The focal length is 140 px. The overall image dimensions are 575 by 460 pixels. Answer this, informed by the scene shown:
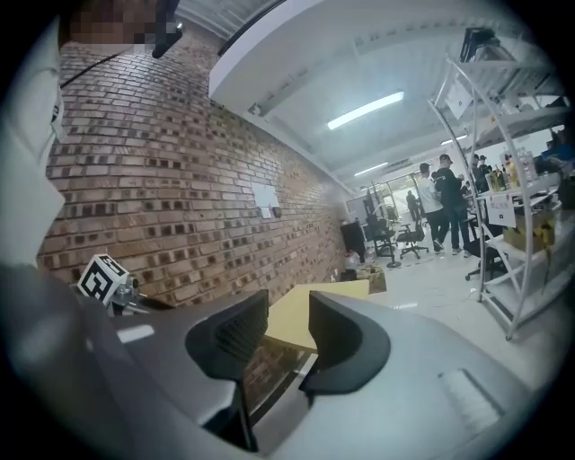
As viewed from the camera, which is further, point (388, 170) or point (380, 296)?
point (388, 170)

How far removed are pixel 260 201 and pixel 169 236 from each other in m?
0.704

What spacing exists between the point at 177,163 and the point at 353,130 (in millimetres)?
3131

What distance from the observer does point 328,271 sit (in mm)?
1795

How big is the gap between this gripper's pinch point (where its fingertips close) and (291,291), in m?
1.057

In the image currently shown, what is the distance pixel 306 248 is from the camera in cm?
147.7

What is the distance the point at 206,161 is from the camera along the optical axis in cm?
75.1

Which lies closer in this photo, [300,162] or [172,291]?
[172,291]

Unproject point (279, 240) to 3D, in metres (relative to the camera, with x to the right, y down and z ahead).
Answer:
(-0.076, 0.140, 1.149)

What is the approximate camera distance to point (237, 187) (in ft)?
3.028

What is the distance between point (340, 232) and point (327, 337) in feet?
9.908

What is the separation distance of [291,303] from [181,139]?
1270 mm

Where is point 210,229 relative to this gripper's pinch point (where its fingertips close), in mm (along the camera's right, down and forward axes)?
(-425, -22, 583)

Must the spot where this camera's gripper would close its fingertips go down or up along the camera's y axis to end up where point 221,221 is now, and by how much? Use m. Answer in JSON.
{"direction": "up", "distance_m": 0.068}

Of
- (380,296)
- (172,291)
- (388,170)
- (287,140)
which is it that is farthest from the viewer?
(388,170)

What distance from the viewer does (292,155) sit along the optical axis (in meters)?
1.859

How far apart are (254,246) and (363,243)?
245.5cm

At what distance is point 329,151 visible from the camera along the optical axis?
309.2 centimetres

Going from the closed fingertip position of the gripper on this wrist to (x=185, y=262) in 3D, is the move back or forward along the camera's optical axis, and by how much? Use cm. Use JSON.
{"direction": "forward", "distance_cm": 43.0}

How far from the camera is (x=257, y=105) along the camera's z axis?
1376 millimetres

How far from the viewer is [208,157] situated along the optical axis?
30.32 inches

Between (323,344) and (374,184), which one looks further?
(374,184)

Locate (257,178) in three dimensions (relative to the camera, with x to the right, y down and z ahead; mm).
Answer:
(-271, -395, 1122)

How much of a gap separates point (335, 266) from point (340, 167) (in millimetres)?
3094

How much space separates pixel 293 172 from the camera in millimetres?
1734

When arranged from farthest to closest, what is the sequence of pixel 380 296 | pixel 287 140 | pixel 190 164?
pixel 287 140 → pixel 380 296 → pixel 190 164

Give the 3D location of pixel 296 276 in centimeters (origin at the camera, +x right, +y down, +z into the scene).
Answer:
(6.7, 48.0, 119.6)
